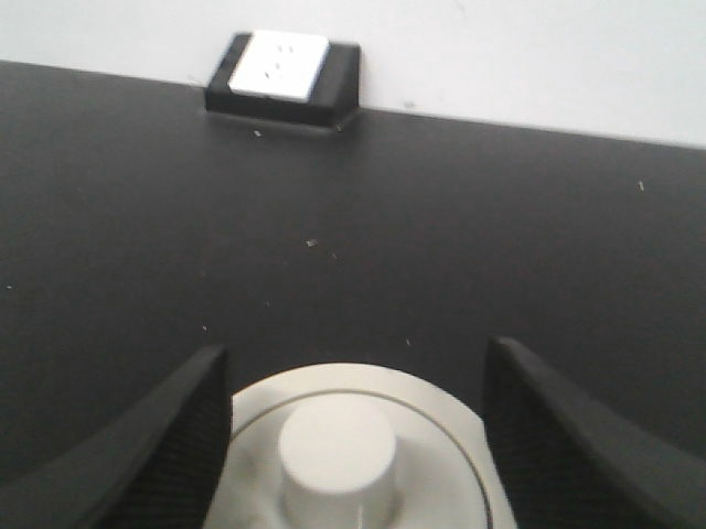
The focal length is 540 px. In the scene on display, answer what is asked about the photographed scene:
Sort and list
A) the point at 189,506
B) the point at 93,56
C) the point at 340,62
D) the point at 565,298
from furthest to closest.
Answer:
the point at 93,56 > the point at 340,62 > the point at 565,298 > the point at 189,506

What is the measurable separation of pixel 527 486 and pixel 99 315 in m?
0.255

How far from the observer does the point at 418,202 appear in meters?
0.421

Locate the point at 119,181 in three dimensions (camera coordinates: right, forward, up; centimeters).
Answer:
(-18.5, 43.6, 5.2)

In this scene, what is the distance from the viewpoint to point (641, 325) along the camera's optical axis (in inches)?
11.76

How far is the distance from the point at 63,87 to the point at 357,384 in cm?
65.9

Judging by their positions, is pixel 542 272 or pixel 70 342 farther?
pixel 542 272

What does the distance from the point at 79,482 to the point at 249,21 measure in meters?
0.628

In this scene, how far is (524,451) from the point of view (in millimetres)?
99

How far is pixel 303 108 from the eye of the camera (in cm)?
55.2

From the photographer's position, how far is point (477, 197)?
1.411 feet

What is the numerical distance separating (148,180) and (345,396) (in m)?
0.365

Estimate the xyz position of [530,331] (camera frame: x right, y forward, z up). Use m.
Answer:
(0.094, 0.292, -0.045)

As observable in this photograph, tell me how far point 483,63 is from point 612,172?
0.589 ft

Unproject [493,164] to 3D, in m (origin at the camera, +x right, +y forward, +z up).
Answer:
(0.126, 0.490, 0.073)

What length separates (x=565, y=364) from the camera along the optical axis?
10.63 inches

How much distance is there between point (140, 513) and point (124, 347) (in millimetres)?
215

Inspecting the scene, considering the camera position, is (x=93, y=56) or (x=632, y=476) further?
(x=93, y=56)

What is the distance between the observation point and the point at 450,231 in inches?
15.05

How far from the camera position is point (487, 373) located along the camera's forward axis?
123 millimetres

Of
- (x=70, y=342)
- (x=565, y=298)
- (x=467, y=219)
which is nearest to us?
(x=70, y=342)

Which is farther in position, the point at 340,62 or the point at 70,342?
the point at 340,62

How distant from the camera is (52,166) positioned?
457 mm
